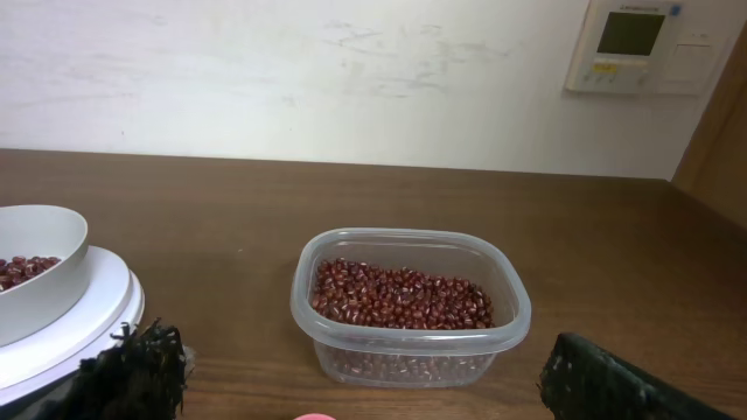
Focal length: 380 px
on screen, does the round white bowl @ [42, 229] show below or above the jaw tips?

above

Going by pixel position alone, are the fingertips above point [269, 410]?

yes

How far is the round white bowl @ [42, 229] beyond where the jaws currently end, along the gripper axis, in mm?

191

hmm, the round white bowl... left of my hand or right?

left

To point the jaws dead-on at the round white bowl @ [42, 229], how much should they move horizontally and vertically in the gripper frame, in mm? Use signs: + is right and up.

[-261, -67]

